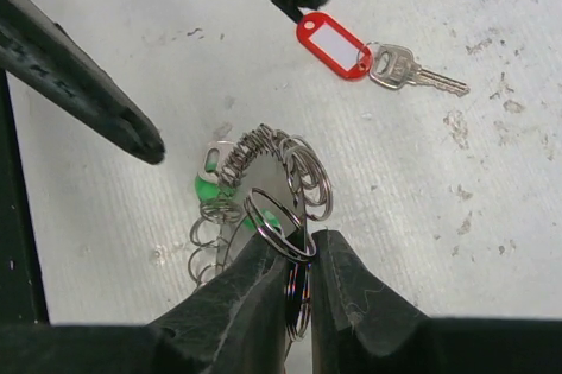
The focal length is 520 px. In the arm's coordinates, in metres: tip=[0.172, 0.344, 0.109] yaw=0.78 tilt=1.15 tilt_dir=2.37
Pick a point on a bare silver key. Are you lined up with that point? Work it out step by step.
Bare silver key: at (395, 73)
Going straight down, the gripper lands at: (311, 273)
Error right in the image ≈ 0.046 m
Error up in the image ≈ 0.106 m
Image right, in the arm's axes = (cos(yaw), sin(yaw)) = (cos(0.78), sin(0.78)) = (0.711, 0.703)
Image up, in the arm's axes = (-sin(yaw), cos(yaw)) = (-0.703, 0.711)
Move = error right × image right + error up × image up = 0.046 × (0.711, 0.703) + 0.106 × (-0.703, 0.711) = (-0.042, 0.108) m
Target = tip + move = (0.172, 0.344) + (-0.042, 0.108) = (0.130, 0.452) m
Length of the move = √((-0.042)² + 0.108²) = 0.116 m
Lined up (within 0.02 m)? 0.116 ≥ 0.02, so no
